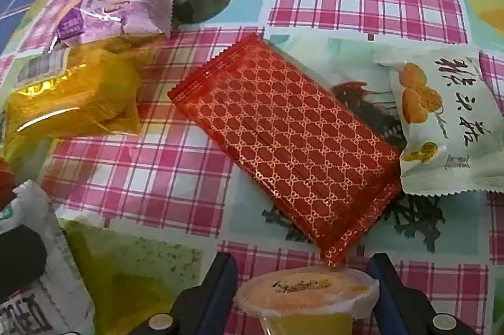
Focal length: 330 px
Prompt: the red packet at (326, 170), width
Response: I'd put it at 5.2 centimeters.

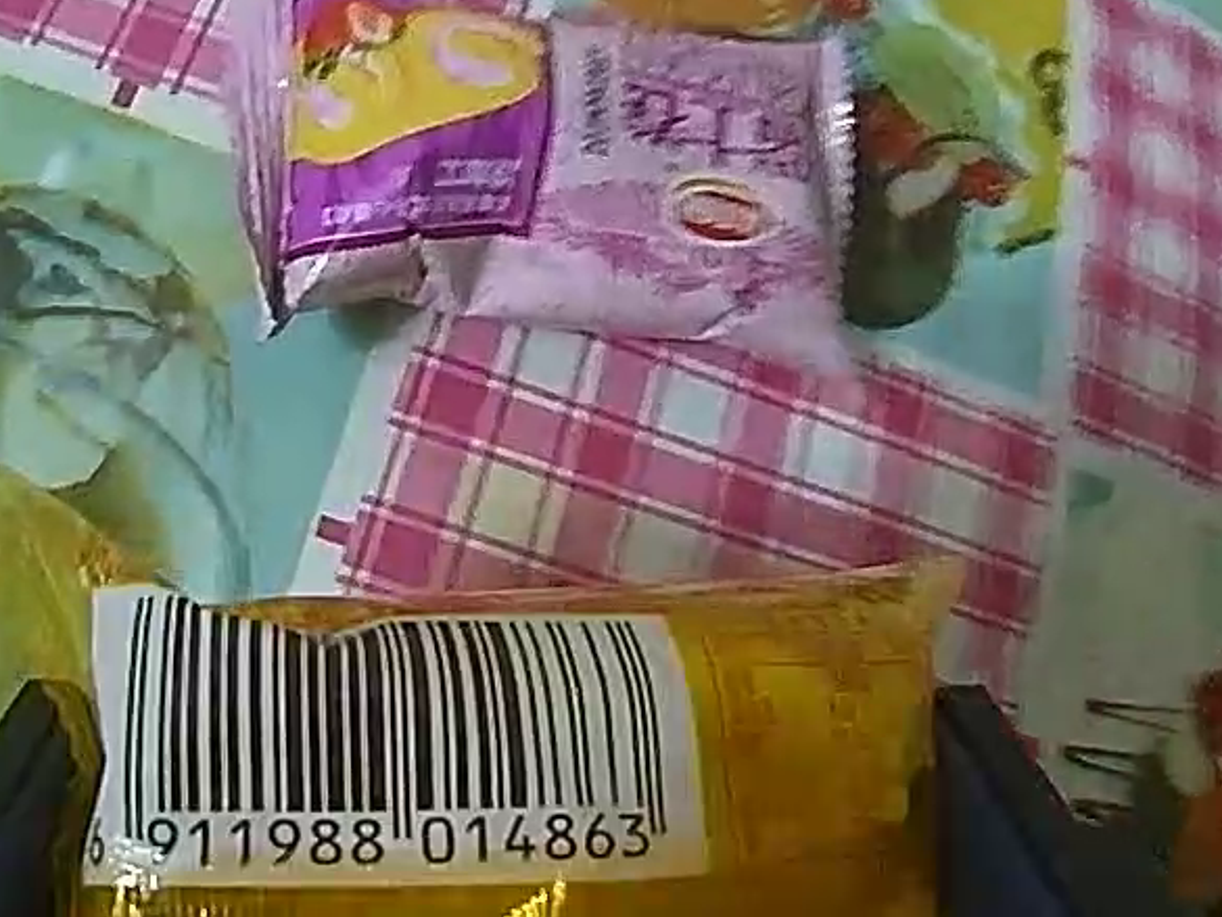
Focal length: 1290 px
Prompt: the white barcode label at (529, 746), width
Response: I'd put it at 2.1 centimeters.

